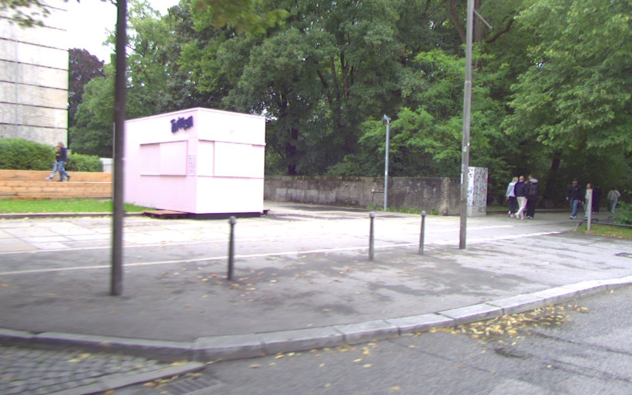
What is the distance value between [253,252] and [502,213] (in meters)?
16.2

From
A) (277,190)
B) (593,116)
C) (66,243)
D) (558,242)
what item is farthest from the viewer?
(277,190)

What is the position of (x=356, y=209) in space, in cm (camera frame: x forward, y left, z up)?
(2118, -168, -49)

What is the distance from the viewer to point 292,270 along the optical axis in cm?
751

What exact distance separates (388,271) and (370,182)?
15.5 metres

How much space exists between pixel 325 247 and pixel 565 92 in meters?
12.4

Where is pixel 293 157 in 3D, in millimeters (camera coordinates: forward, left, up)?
(33190, 1568, 2609)

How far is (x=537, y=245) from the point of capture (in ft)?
40.8

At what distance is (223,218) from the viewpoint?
1456cm

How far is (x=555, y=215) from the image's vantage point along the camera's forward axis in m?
23.8

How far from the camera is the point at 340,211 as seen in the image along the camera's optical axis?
19.5 meters

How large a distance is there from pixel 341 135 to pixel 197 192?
47.5 feet

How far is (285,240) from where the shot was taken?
10555 millimetres

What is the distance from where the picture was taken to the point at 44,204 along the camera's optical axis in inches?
611

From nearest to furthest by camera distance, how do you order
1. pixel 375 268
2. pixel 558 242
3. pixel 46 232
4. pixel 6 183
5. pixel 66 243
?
pixel 375 268 → pixel 66 243 → pixel 46 232 → pixel 558 242 → pixel 6 183

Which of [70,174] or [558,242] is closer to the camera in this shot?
[558,242]

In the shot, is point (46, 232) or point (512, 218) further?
point (512, 218)

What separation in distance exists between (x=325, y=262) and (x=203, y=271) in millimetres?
2196

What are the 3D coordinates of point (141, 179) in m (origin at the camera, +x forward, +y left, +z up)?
(16.59, 5.98, 0.61)

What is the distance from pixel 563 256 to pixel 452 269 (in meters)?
3.67

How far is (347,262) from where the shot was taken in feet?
27.8

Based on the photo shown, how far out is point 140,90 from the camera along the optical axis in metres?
52.1

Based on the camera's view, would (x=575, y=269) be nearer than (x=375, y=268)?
No
